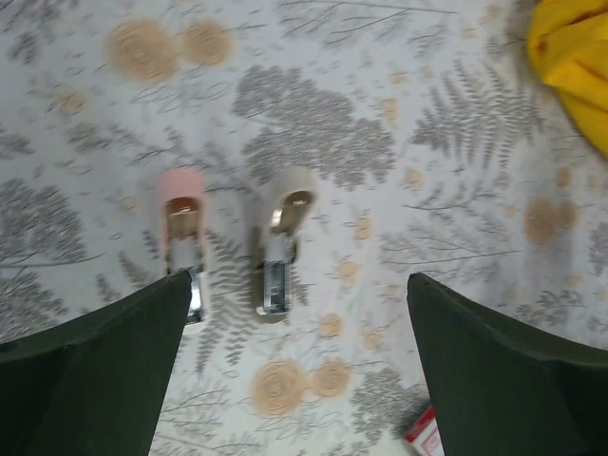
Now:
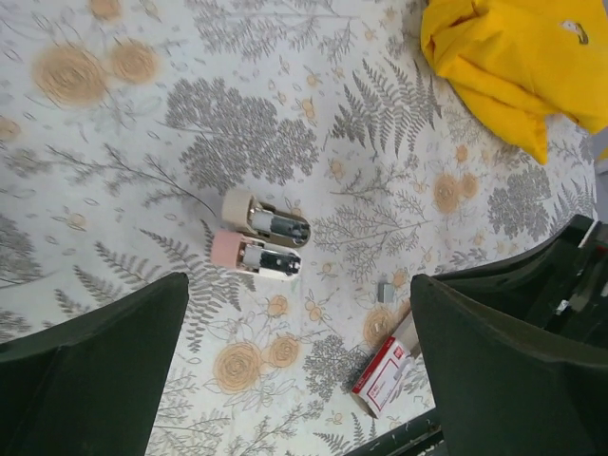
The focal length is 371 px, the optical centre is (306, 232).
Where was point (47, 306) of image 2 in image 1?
[87, 291]
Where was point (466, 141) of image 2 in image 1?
[571, 163]
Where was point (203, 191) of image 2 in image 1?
[263, 188]
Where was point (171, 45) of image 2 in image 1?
[249, 28]
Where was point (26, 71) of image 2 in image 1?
[100, 45]
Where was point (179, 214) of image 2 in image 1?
[234, 209]
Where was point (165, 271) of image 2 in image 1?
[210, 270]
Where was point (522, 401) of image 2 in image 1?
on the gripper
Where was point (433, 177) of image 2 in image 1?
[526, 200]
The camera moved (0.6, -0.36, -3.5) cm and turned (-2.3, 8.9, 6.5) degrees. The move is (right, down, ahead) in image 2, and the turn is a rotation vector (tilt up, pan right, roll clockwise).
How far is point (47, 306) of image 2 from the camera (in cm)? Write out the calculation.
Same point in image 1: (87, 291)
Lens distortion: small
With the camera's turn undone = (87, 291) rotated by (2.3, -8.9, -6.5) degrees = (11, 312)
Disparity in x = 11 − 47 = -36 px
Pixels from centre = 11 − 306 = -295 px
Depth = (focal length × move right − pixels from centre × move ahead) / disparity = (371 × 0.6 − (-295) × (-3.5)) / (-36) = (222.6 − 1032.5) / (-36) = -809.9 / (-36) = 22.5 cm
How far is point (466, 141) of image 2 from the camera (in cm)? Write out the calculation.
Same point in image 1: (571, 163)
Lens distortion: small
With the camera's turn undone = (571, 163) rotated by (2.3, -8.9, -6.5) degrees = (485, 130)
Disparity in x = 485 − 466 = 19 px
Pixels from centre = 485 − 306 = 179 px
Depth = (focal length × move right − pixels from centre × move ahead) / disparity = (371 × 0.6 − 179 × (-3.5)) / 19 = (222.6 − (-626.5)) / 19 = 849.1 / 19 = 44.7 cm
